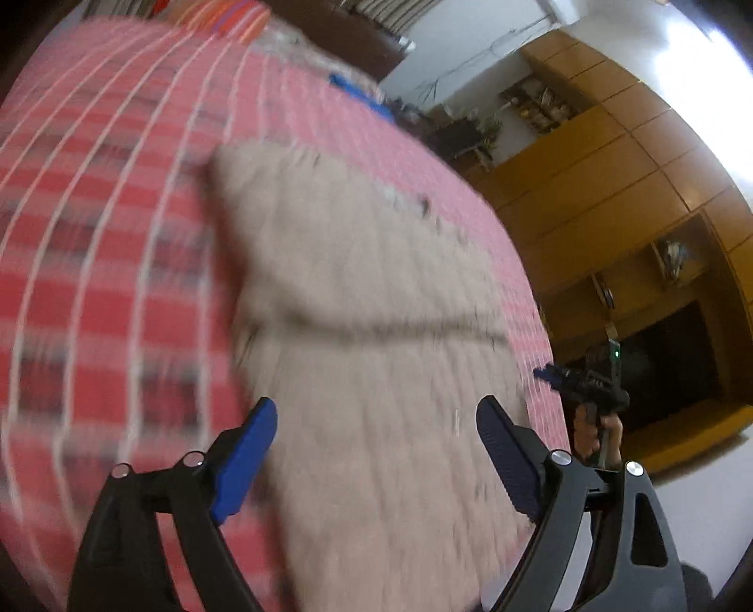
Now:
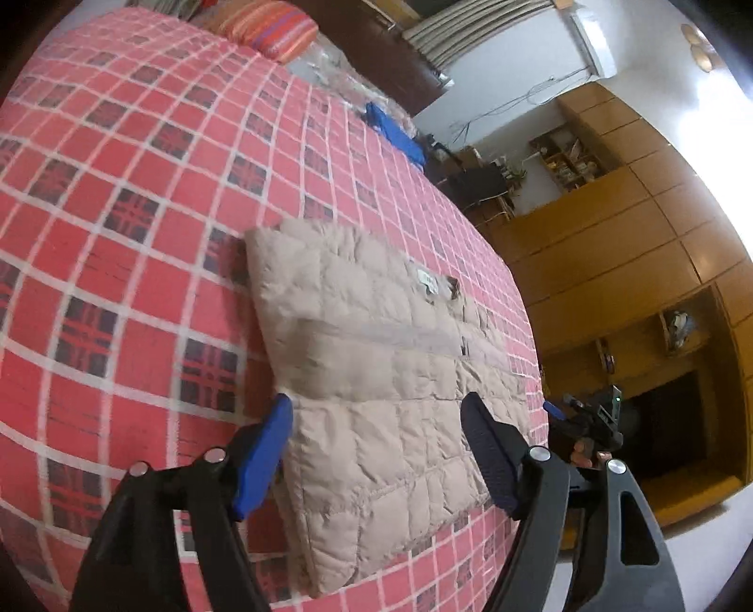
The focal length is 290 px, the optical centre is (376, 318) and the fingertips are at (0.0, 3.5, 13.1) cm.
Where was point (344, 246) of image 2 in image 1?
[303, 161]
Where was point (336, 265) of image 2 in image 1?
[296, 177]
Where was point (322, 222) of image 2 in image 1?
[280, 145]
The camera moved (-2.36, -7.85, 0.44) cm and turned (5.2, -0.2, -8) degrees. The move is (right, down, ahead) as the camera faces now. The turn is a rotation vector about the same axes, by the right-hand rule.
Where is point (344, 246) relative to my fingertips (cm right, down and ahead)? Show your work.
Match in image 1: (303, 161)
Lens distortion: too large to triangulate
Depth by eye ~ 28.1 cm
Right of the camera ~ -3.2 cm
Down from the camera ~ -7.2 cm
From the fingertips = (right, down, depth) - fingertips = (-3.2, -7.2, 28.1) - (0.0, 3.5, 13.1) = (-3.2, -10.7, 15.0) cm
Would the fingertips close on that exact spot? no
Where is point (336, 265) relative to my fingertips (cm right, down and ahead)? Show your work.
Match in image 1: (296, 177)
Lens distortion: too large to triangulate
Depth by eye ~ 24.7 cm
Right of the camera = (x - centre x) * depth / focal length = (336 - 376) * 24.7 / 290 = -3.4 cm
Down from the camera = (y - centre y) * depth / focal length = (265 - 318) * 24.7 / 290 = -4.5 cm
From the fingertips = (right, down, depth) - fingertips = (-3.4, -4.5, 24.7) - (0.0, 3.5, 13.1) = (-3.4, -8.0, 11.6) cm
Would the fingertips close on that exact spot? no
